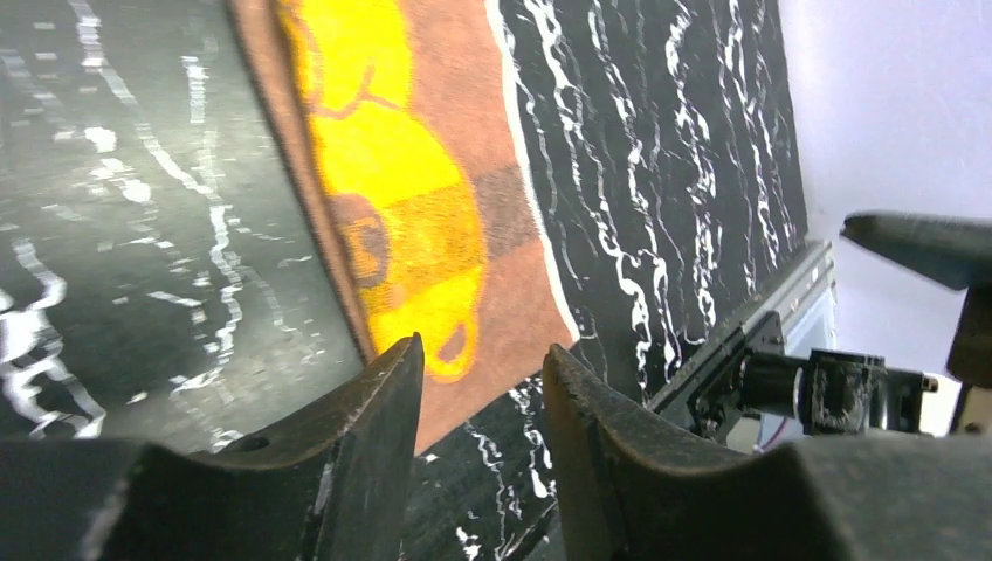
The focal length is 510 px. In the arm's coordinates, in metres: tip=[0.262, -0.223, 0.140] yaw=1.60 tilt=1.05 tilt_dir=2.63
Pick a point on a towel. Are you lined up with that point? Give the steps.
Towel: pixel (380, 75)
Going straight down, the gripper lands at: (313, 317)
Offset right in the picture ≈ 0.024 m
Offset up in the picture ≈ 0.115 m
Picture right, in the arm's axes = (cos(yaw), sin(yaw)) = (cos(1.60), sin(1.60)) = (-0.029, 1.000)
Picture up, in the arm's axes = (-sin(yaw), cos(yaw)) = (-1.000, -0.029)
Move = offset right · picture right + offset up · picture up = 0.024 · (-0.029, 1.000) + 0.115 · (-1.000, -0.029) = (-0.116, 0.021) m
Goal = tip + move = (0.262, -0.223) + (-0.116, 0.021) = (0.146, -0.202) m
Distance to move = √((-0.116)² + 0.021²) = 0.118 m
Lined up (within 0.02 m)? 0.118 ≥ 0.02, so no
